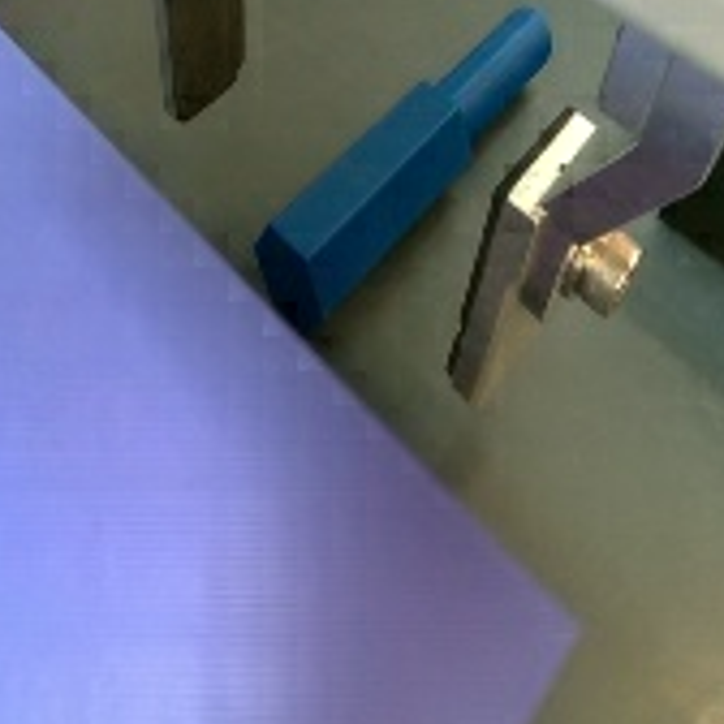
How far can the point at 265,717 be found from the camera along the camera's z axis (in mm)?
68

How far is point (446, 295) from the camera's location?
0.17 m

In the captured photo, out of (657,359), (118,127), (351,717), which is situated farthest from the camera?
(118,127)

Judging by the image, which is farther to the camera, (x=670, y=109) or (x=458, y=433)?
(x=458, y=433)

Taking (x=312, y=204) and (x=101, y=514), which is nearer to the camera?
(x=101, y=514)

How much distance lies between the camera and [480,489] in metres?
0.14

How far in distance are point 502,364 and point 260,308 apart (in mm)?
55

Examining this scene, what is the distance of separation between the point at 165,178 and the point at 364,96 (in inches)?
2.41

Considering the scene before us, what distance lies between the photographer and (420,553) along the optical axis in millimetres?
78

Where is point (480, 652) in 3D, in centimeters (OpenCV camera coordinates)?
(1.2, 2.3, 7.4)

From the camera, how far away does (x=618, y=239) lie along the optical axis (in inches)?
4.56

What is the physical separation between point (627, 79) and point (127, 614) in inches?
3.33

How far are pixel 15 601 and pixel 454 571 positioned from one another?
1.92 inches

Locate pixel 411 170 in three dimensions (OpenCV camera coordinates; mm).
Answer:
(11, -34, 160)

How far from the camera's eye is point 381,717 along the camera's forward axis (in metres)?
0.07

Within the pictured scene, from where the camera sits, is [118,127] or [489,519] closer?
[489,519]

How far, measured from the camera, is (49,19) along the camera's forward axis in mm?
205

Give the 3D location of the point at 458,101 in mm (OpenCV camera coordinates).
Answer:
(24, -50, 175)

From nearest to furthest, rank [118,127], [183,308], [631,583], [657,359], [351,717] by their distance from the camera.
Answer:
[351,717]
[183,308]
[631,583]
[657,359]
[118,127]

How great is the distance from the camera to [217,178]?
0.585 feet

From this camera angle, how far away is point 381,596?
0.07 m

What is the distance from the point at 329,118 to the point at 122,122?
59mm
